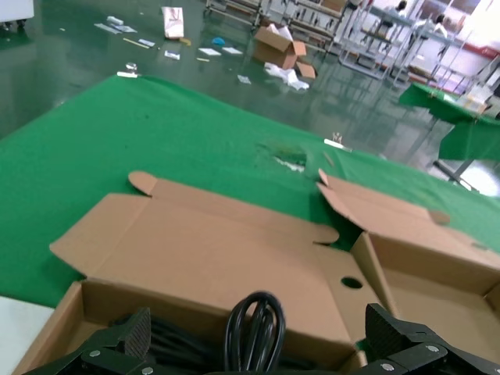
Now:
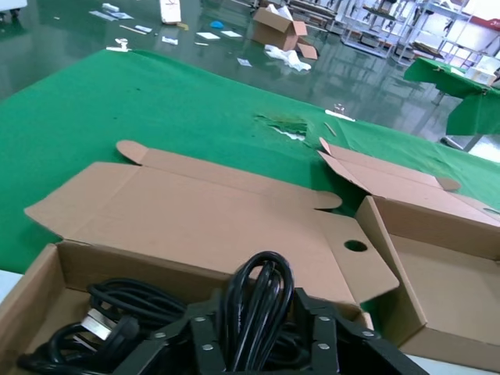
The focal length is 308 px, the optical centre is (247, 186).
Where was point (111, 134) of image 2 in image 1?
[123, 163]
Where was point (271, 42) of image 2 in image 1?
[271, 60]
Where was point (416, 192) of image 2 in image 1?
[408, 226]
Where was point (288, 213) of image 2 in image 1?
[289, 248]
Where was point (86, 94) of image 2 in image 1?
[98, 121]
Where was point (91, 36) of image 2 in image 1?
[95, 47]
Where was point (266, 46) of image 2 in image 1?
[266, 64]
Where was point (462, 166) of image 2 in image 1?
[453, 197]
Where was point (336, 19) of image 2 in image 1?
[334, 40]
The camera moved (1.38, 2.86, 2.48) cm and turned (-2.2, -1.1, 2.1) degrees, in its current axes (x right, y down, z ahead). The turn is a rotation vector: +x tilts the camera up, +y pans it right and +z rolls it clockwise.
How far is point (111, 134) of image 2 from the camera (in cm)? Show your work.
Same point in image 1: (123, 163)
Lens distortion: small
With the camera's turn undone = (123, 163) rotated by (2.2, 1.1, -2.1) degrees = (128, 156)
Shift in y = 156 − 134 = 22 px
Pixels from centre = 156 − 186 = -30 px
Depth = (focal length × move down − pixels from centre × move ahead) / shift = (308 × 2.86 − (-30) × 2.48) / 22 = (880.88 − (-74.4)) / 22 = 955.28 / 22 = 43.4 cm
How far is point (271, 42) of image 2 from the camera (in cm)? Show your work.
Same point in image 1: (271, 60)
Lens distortion: small
With the camera's turn undone = (271, 60) rotated by (2.2, 1.1, -2.1) degrees = (272, 45)
Shift in y = 45 − 42 = 3 px, too small to triangulate
Estimated depth ≈ 408.9 cm
